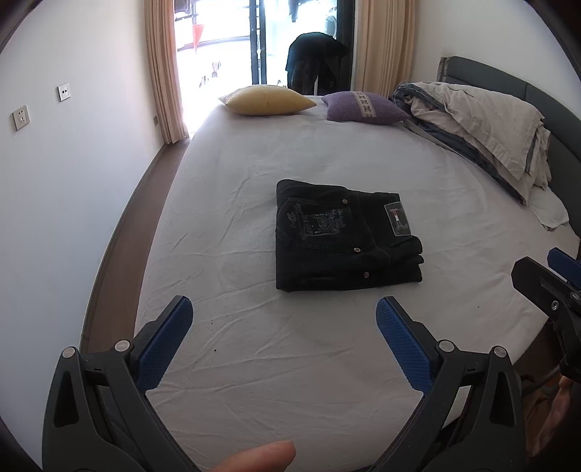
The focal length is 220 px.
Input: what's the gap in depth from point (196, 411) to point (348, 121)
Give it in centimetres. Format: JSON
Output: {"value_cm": 70.2}
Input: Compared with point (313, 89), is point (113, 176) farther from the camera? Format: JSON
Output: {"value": false}
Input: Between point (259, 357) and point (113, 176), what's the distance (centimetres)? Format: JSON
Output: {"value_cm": 157.1}
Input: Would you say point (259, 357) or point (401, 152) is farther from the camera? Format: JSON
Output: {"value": "point (401, 152)"}
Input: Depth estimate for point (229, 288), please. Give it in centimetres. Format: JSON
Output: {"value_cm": 34.4}
